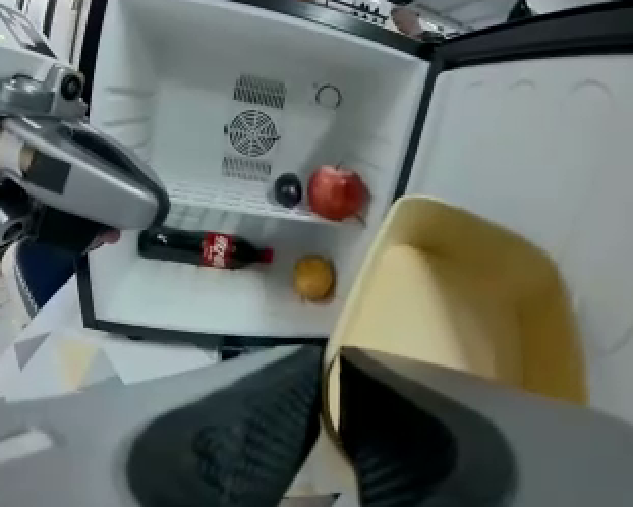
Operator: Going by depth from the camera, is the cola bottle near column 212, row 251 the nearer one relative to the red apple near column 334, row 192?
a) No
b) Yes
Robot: a
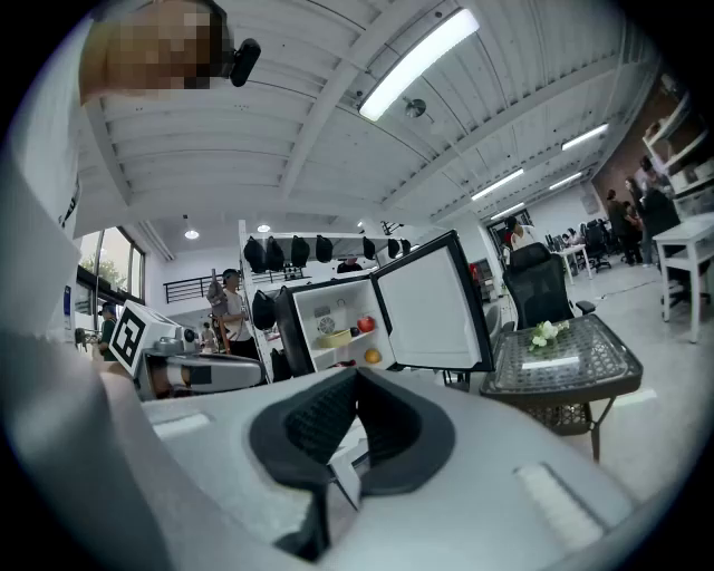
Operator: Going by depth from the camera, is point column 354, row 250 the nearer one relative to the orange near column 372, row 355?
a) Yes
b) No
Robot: b
